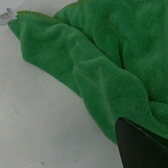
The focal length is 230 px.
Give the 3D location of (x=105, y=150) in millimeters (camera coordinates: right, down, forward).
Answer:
(25, 79, 275)

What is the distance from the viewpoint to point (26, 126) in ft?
0.93

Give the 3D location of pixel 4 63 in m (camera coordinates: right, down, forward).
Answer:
(-0.102, -0.026, 0.286)

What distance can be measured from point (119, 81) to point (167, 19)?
0.06m

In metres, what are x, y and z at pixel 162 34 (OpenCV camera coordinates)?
(0.067, -0.042, 0.209)

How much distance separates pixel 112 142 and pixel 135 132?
0.435ft

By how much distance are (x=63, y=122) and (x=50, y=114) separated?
0.064ft

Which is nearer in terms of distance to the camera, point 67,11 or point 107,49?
point 107,49

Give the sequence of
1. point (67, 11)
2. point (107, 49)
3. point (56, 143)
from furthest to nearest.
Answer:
point (56, 143), point (67, 11), point (107, 49)

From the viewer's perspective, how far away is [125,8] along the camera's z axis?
22.4 centimetres

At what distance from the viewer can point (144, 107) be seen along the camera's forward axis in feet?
0.66

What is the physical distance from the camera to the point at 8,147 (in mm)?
286

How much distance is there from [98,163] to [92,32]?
15.2 centimetres

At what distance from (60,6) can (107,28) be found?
81mm

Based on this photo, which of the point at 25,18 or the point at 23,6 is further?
the point at 23,6

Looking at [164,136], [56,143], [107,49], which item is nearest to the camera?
[164,136]

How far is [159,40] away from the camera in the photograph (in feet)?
0.70

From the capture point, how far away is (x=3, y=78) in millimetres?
287

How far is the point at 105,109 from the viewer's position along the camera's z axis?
231mm

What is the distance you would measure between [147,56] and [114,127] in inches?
2.97

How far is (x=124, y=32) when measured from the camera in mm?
227

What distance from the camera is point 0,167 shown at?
28.7 centimetres

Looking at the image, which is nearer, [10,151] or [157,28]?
[157,28]
